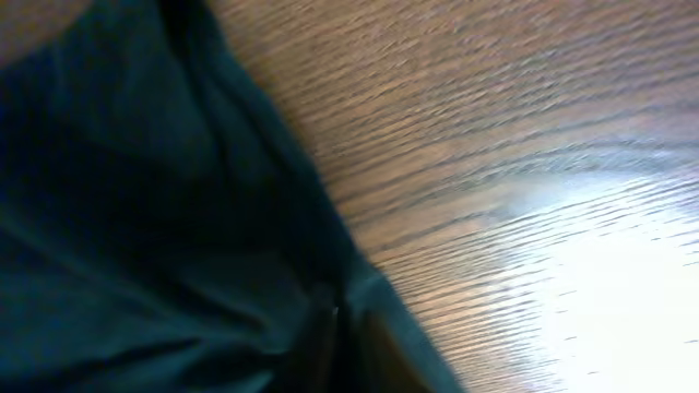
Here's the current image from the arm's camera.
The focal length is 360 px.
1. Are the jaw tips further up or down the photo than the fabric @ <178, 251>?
down
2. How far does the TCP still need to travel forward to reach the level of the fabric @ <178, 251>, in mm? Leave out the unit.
26
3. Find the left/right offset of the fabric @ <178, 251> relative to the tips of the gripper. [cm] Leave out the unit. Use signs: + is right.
-5.5
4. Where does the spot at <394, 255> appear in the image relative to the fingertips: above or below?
above
